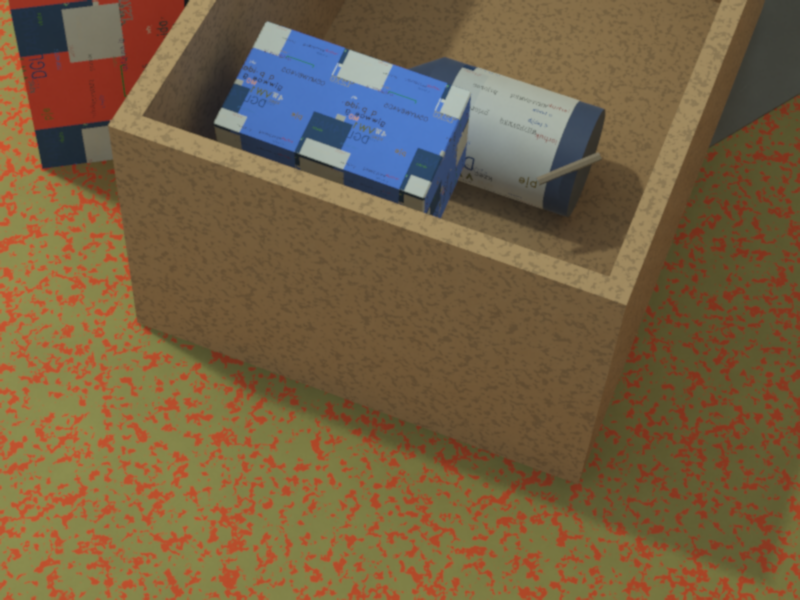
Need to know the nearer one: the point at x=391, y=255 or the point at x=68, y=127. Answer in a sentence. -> The point at x=391, y=255 is nearer the lens.
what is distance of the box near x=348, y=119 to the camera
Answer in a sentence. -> The depth is 88.4 cm.
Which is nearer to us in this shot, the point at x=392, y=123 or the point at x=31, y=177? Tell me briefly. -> the point at x=392, y=123
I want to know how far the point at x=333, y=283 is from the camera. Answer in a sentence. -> The camera is 86.3 cm from the point at x=333, y=283.
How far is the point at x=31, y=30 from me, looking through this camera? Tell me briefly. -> 93.4 cm or so.
